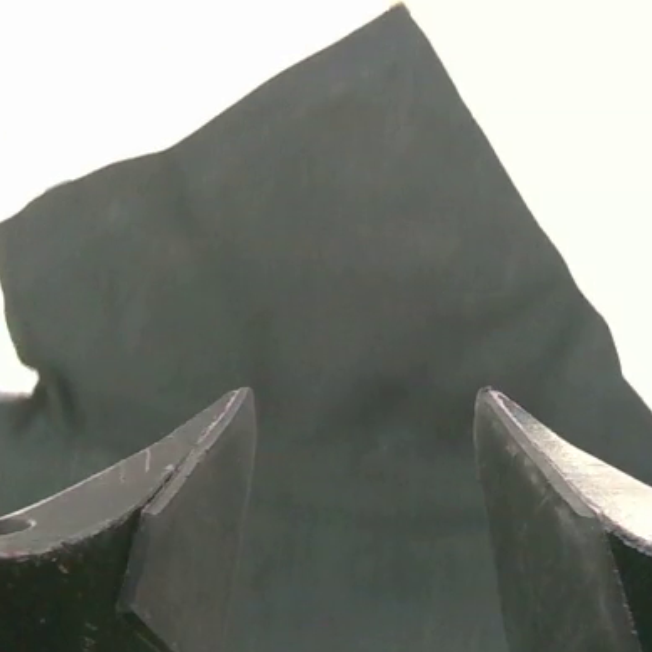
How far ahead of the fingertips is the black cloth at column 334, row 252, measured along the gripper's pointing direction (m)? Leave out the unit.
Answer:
0.081
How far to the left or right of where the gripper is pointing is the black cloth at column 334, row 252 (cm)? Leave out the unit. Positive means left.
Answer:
1.0
